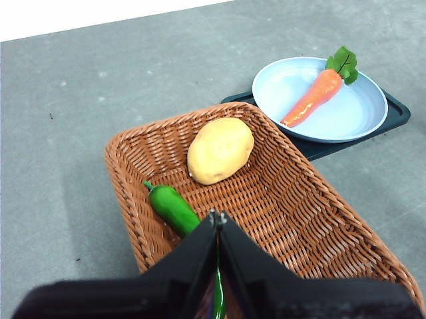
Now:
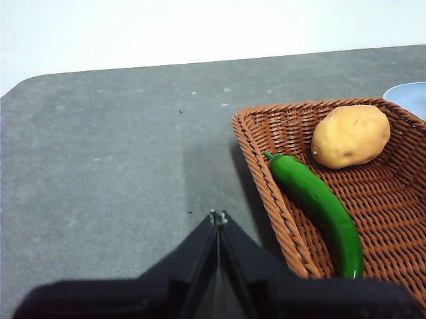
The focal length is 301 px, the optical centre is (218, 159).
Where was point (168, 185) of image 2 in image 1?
[50, 229]
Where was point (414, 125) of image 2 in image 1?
[271, 135]
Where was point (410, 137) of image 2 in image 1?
[268, 145]
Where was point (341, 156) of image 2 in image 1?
[213, 177]
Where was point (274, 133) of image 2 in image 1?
[153, 152]
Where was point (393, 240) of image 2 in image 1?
hidden
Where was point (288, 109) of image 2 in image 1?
[163, 128]
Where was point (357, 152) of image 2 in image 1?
[225, 172]
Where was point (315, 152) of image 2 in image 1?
[190, 174]
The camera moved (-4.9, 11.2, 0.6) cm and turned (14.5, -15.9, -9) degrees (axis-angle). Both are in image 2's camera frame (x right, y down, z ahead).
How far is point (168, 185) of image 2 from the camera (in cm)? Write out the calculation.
Match in image 1: (50, 229)
Lens distortion: small
Without the rotation = (50, 229) rotated by (-14.5, 15.9, 9) degrees = (124, 282)
Disparity in y = 282 − 185 = 97 px
Pixels from centre = 282 − 159 = 123 px
Depth = (focal length × move down − pixels from centre × move ahead) / disparity = (301 × 11.2 − 123 × 0.6) / 97 = (3371.2 − 73.8) / 97 = 3297.4 / 97 = 34.0 cm
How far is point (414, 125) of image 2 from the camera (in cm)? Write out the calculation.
Match in image 1: (271, 135)
Lens distortion: small
Without the rotation = (271, 135) rotated by (-14.5, 15.9, 9) degrees = (363, 230)
Disparity in y = 230 − 125 = 105 px
Pixels from centre = 230 − 159 = 71 px
Depth = (focal length × move down − pixels from centre × move ahead) / disparity = (301 × 11.2 − 71 × 0.6) / 105 = (3371.2 − 42.6) / 105 = 3328.6 / 105 = 31.7 cm
